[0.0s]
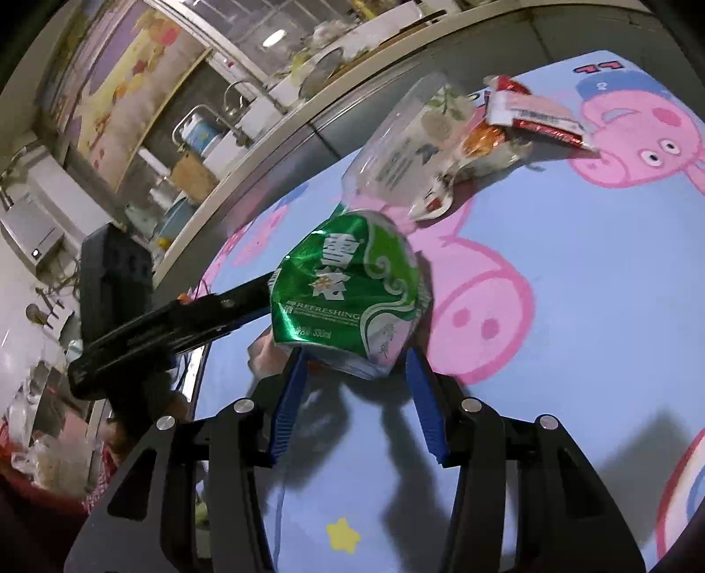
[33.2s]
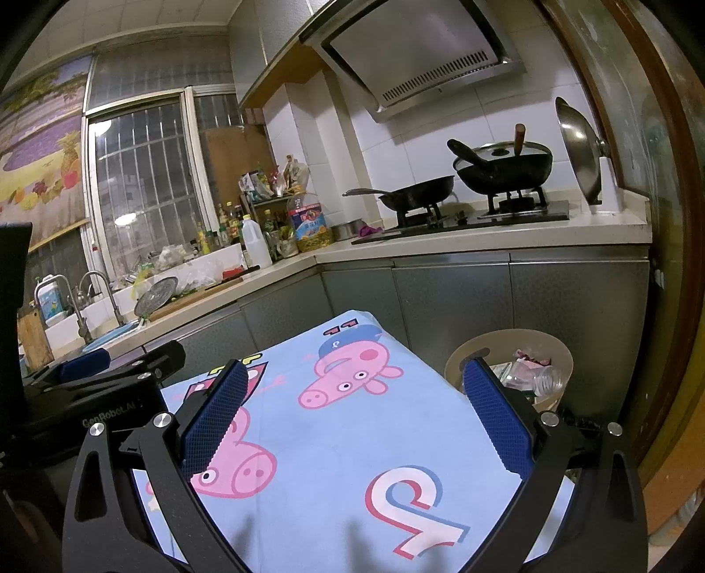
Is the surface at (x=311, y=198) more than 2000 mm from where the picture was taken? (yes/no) No
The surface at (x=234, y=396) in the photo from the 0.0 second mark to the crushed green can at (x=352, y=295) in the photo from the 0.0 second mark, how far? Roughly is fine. Roughly 222 mm in a straight line.
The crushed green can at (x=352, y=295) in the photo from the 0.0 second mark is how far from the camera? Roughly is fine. That's 130 mm.
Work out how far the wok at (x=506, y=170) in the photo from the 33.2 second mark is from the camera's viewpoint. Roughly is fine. About 573 mm.
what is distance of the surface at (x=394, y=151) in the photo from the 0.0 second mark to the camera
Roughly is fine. 182 mm.
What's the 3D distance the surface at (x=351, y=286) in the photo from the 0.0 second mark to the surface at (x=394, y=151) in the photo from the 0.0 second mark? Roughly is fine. My estimate is 117 mm.
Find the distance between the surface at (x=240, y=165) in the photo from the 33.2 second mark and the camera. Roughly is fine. About 1465 mm.
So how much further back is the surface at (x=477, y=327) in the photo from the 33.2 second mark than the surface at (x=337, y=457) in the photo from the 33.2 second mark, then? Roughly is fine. Looks like 423 mm.
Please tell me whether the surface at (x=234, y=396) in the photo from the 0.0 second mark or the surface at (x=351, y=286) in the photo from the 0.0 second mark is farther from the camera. The more distant is the surface at (x=234, y=396) in the photo from the 0.0 second mark.
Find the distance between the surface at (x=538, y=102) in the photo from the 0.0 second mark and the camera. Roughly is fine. Around 136 mm.
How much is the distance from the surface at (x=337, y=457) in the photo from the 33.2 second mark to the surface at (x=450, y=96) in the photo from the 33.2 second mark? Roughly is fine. 1278 mm or so.
